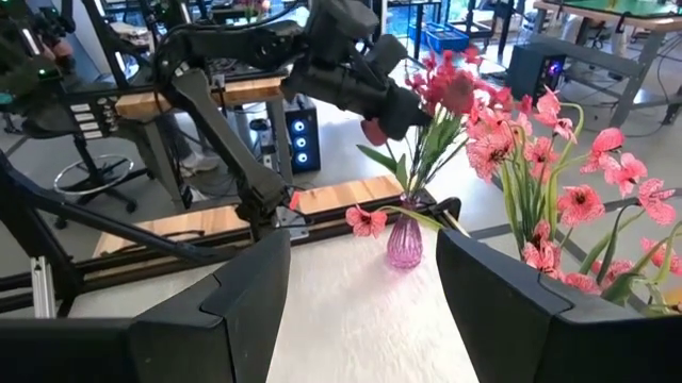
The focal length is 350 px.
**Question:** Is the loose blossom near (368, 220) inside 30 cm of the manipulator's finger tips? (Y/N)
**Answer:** Y

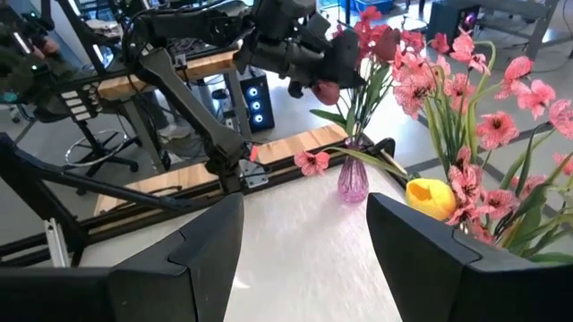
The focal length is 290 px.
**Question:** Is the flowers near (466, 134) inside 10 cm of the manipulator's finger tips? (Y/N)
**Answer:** N

